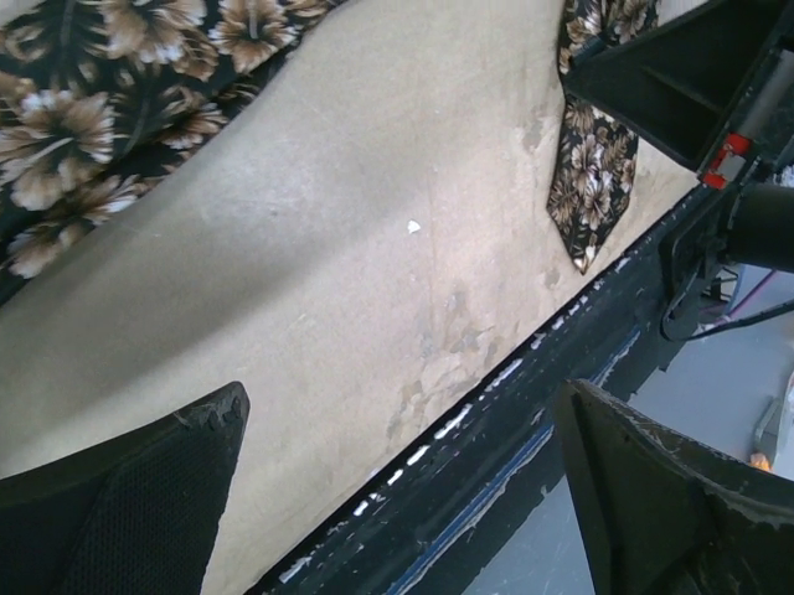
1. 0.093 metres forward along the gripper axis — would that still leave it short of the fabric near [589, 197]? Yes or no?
Yes
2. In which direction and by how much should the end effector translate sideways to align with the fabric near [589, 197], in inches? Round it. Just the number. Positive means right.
4
